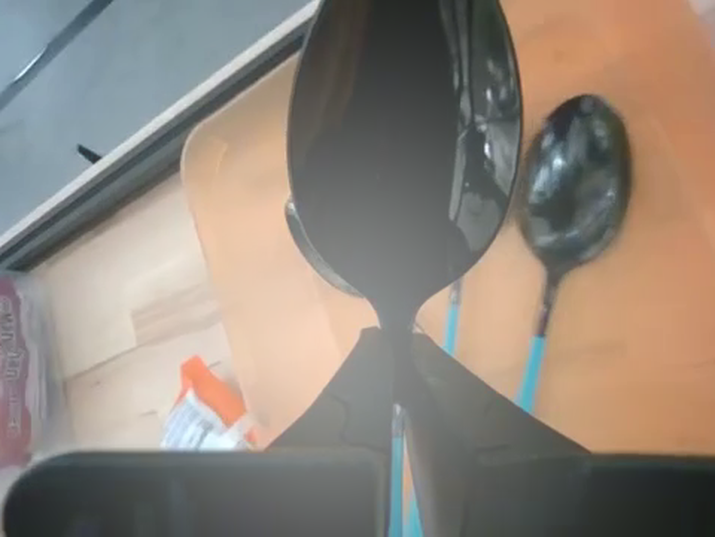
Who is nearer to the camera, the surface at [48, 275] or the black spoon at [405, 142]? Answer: The black spoon at [405, 142].
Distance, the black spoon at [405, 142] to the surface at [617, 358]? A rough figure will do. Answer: 15 centimetres.
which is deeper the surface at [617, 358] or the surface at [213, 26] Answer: The surface at [213, 26].
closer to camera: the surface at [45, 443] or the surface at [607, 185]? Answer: The surface at [607, 185].
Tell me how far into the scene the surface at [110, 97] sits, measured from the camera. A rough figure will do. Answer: 173 centimetres.
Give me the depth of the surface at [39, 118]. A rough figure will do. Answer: 196 centimetres.
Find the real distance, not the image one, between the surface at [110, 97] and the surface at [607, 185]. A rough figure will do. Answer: 193 centimetres.
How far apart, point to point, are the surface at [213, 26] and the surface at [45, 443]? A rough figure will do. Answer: 148 centimetres.
